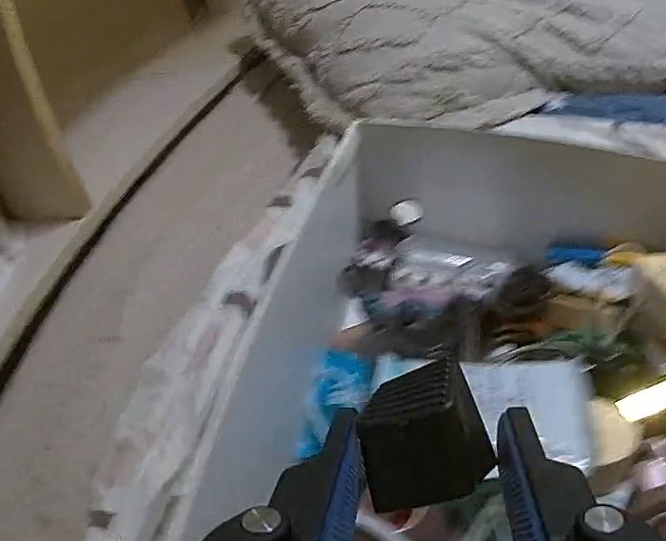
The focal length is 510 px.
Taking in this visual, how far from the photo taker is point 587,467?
17.3 cm

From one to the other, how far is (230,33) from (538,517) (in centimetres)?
90.0

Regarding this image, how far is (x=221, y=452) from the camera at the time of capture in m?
0.155

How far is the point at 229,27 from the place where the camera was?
857mm

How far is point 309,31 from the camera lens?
1.734 feet

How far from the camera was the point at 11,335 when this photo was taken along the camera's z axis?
0.363m

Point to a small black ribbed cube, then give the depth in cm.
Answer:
(420, 444), 10.9 cm

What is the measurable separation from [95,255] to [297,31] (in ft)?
1.068

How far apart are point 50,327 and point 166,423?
0.622 feet

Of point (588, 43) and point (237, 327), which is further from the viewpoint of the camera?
point (588, 43)

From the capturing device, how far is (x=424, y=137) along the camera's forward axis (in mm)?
299

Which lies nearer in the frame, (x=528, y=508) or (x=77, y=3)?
(x=528, y=508)

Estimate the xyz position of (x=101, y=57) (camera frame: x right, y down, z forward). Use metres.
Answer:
(-0.384, -0.337, 0.713)

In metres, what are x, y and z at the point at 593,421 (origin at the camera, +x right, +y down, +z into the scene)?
(0.109, 0.065, 0.191)

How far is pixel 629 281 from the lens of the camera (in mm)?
254

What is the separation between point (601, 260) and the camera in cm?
29.7

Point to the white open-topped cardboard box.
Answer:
[541, 177]

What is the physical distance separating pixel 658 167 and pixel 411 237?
0.554 ft

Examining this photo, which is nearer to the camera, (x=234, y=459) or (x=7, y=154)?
(x=234, y=459)
